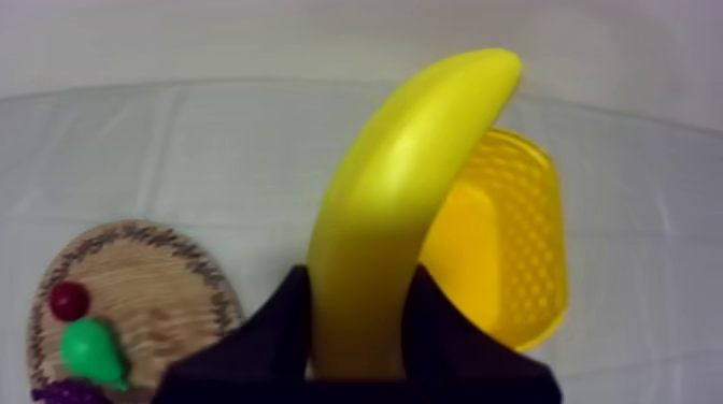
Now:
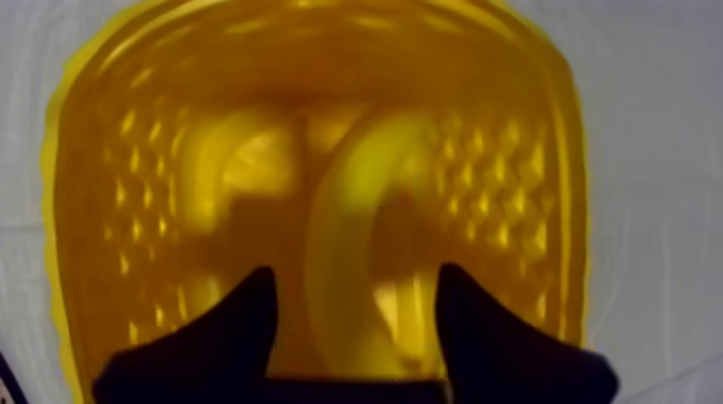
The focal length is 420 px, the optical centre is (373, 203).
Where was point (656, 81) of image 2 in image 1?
[624, 182]
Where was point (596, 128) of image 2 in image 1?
[586, 207]
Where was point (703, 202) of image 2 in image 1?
[663, 251]
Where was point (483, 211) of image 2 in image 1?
[526, 228]
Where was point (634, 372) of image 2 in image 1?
[628, 352]
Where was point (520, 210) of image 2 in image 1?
[540, 221]
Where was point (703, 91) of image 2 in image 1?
[659, 186]
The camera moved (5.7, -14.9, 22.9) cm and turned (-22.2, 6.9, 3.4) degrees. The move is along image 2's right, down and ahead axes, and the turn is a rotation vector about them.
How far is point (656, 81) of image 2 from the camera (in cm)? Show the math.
In image 1: (624, 182)
Lens distortion: too large to triangulate
Depth ≈ 26.6 cm
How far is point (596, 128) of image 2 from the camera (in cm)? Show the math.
In image 1: (586, 207)
Lens distortion: too large to triangulate
Depth ≈ 25.4 cm
